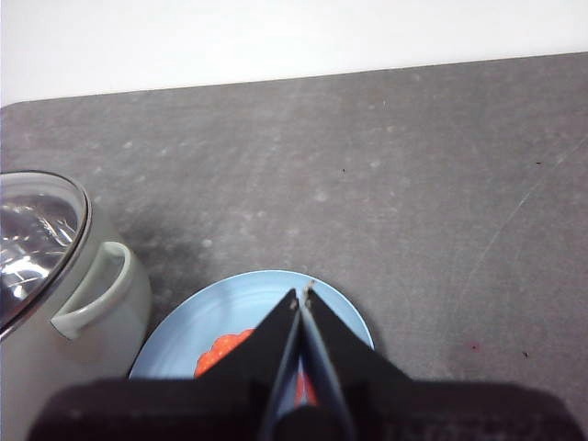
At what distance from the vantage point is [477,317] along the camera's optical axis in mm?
348

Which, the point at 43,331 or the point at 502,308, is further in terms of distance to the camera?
the point at 502,308

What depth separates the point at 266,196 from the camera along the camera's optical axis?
1.693 feet

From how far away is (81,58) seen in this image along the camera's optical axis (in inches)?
31.84

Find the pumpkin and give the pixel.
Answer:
[221,353]

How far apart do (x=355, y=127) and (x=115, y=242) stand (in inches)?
15.21

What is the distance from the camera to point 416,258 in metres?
0.405

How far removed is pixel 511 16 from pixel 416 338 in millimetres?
543

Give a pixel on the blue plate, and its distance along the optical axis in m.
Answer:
(185, 335), 0.375 m

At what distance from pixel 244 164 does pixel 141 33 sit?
1.244ft

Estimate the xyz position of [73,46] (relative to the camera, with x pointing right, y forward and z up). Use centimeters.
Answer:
(-43.4, 79.4, 33.1)

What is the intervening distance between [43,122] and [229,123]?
40.2 centimetres

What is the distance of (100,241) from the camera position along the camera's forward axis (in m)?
0.317

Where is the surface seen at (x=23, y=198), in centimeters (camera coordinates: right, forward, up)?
(-26.4, 39.6, 1.9)

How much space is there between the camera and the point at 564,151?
48.0 cm

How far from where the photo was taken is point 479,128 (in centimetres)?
54.1

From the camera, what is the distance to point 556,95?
566 millimetres

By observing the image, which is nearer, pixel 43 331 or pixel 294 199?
pixel 43 331

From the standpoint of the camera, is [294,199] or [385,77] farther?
[385,77]
